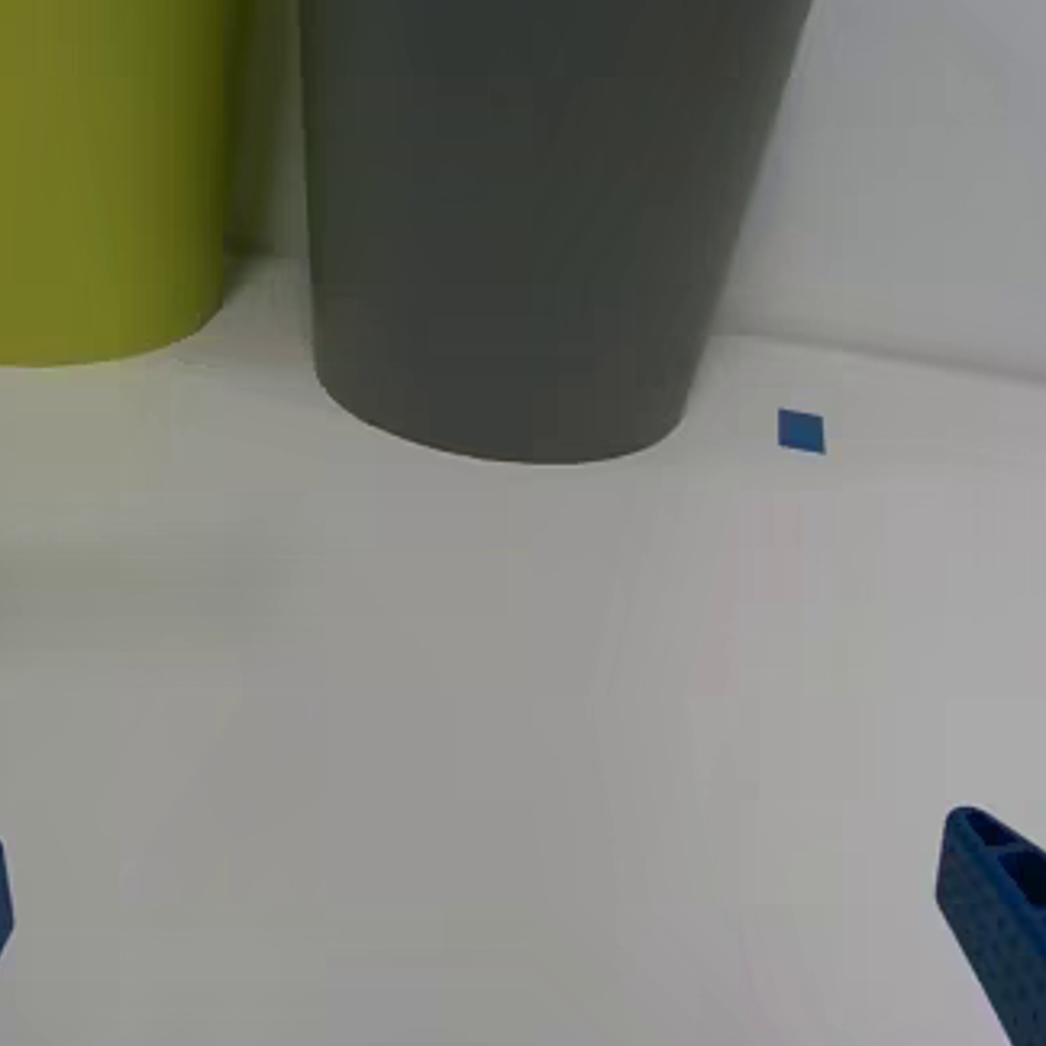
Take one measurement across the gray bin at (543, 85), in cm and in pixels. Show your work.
Actual span: about 16.2 cm
Edges: (305, 84), (763, 141)
Apparent span = sqrt((763 - 305)^2 + (141 - 84)^2) = 462 px
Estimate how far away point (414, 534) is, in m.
0.422
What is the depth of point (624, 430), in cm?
48.1
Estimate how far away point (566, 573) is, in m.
0.411
